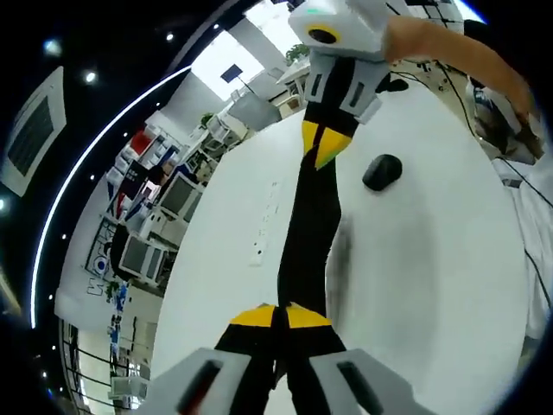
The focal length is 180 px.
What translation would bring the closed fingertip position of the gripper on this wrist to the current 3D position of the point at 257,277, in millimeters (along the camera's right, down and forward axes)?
(-48, 85, 281)

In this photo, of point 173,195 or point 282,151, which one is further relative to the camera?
point 173,195

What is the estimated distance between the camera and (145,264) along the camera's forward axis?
1.60m

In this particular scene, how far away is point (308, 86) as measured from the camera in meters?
0.15

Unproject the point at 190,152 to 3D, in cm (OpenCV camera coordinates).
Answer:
(-177.3, -132.8, 313.1)

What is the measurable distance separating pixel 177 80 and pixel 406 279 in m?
6.20

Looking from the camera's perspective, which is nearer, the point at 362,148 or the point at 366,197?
the point at 366,197

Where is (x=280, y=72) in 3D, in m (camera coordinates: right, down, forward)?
(0.008, -2.194, 2.058)

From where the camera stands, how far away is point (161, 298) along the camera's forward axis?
6.159 feet

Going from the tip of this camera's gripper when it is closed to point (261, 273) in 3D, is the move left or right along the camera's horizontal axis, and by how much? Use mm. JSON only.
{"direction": "left", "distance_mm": 40}

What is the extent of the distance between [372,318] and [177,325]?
0.65m

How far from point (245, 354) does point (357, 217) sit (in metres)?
0.32

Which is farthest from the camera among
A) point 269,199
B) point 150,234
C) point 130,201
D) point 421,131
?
point 130,201

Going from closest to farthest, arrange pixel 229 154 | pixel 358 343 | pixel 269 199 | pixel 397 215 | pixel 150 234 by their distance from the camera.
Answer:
pixel 358 343 → pixel 397 215 → pixel 269 199 → pixel 229 154 → pixel 150 234

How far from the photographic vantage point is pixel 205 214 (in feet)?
2.60

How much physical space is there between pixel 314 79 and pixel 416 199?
26.7 cm

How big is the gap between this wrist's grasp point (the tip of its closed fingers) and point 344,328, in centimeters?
19.7

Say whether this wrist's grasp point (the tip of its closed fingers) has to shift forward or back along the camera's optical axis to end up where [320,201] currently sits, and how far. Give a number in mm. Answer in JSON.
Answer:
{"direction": "forward", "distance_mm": 88}

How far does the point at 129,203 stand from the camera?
319.2cm

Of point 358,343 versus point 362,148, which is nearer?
point 358,343

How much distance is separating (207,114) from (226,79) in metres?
1.54

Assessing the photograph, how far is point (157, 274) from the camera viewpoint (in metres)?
1.71

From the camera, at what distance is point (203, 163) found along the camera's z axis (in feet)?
13.32

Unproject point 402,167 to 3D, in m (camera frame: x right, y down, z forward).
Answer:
(0.253, -0.108, 0.304)

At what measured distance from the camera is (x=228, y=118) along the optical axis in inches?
137.63

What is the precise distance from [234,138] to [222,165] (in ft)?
9.35

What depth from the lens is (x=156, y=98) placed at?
136.14 inches
